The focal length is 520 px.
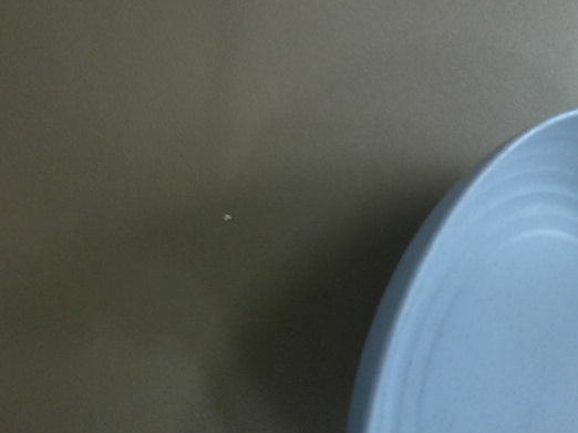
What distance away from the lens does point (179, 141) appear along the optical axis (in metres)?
0.17

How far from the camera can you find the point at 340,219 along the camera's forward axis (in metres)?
0.19

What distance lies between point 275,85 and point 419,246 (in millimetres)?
74

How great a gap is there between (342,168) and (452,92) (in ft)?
0.18

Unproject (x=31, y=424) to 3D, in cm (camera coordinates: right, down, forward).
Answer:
(-8.1, 6.6, 16.7)

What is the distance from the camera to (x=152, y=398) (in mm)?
177

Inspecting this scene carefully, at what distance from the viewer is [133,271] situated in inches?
6.74

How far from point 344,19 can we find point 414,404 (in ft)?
0.45

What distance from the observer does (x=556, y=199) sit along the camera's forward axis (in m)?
0.19

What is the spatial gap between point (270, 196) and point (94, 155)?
59mm

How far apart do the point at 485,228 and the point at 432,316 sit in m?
0.04

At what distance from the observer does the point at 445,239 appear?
0.17m

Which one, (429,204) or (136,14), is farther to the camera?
(429,204)

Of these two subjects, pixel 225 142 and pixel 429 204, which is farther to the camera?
pixel 429 204

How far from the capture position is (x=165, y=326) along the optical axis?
176mm

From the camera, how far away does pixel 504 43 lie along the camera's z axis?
0.20 metres

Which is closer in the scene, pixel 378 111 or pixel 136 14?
pixel 136 14

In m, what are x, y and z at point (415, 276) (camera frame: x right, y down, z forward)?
(0.038, 0.018, 0.153)

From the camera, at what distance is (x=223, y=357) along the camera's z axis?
182 mm

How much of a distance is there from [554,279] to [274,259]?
0.11 m

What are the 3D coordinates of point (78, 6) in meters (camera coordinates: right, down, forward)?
(-0.065, -0.065, 0.160)
